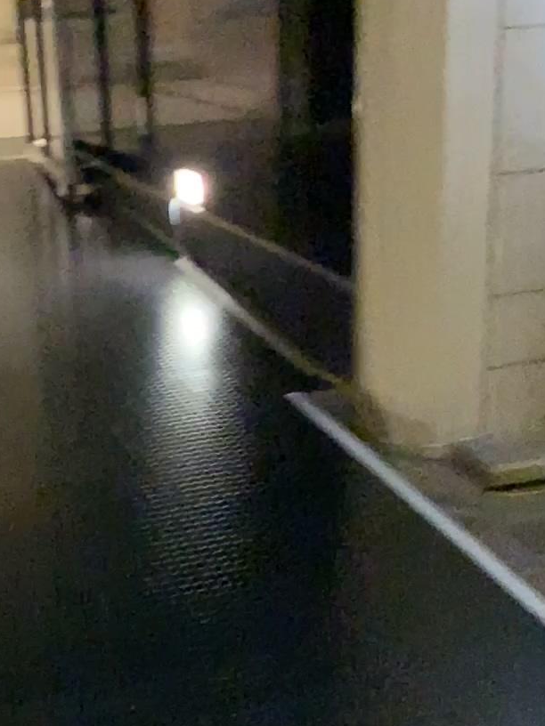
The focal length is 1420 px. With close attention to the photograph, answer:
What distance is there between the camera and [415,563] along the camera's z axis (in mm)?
3411

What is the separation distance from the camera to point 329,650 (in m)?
3.07

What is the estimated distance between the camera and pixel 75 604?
3.24 metres

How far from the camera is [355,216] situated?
177 inches

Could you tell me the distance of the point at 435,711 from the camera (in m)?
2.85

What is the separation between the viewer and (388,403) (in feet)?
14.7

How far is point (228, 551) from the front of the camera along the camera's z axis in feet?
11.4

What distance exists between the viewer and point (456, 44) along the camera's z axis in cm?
414

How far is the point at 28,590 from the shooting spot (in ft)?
10.8
